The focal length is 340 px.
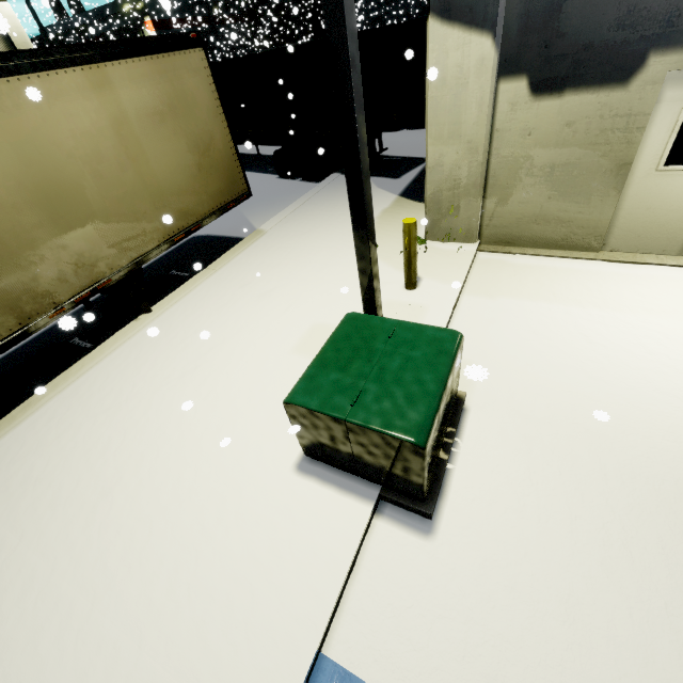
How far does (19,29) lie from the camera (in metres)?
18.7

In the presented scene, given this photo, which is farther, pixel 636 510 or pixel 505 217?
pixel 505 217

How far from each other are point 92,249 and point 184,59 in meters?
3.68

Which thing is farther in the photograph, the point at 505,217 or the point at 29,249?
the point at 505,217

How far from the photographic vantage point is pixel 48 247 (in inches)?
185

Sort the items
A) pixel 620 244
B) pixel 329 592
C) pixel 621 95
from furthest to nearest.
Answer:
pixel 620 244, pixel 621 95, pixel 329 592

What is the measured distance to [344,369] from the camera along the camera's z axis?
320cm

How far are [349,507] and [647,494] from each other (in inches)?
106

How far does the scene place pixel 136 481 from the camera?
3.78 metres

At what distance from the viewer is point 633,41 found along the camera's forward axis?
423 centimetres

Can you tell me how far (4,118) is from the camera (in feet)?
13.4

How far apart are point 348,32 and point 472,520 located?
4.08 metres

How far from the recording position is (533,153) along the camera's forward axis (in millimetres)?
5410

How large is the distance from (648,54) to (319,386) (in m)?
5.77

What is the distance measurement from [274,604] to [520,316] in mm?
4662

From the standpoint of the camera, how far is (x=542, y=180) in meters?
5.59

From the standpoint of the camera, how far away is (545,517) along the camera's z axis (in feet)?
10.0

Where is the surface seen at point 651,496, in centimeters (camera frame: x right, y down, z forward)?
(277, 139, 305)

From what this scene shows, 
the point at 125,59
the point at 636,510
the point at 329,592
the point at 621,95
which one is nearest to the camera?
the point at 329,592

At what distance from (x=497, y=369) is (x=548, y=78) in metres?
4.17

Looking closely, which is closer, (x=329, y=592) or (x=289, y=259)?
(x=329, y=592)

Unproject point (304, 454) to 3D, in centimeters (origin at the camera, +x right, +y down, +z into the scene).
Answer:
(-40, 121, 368)

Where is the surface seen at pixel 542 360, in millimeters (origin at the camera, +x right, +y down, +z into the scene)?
(2579, 239, 4379)
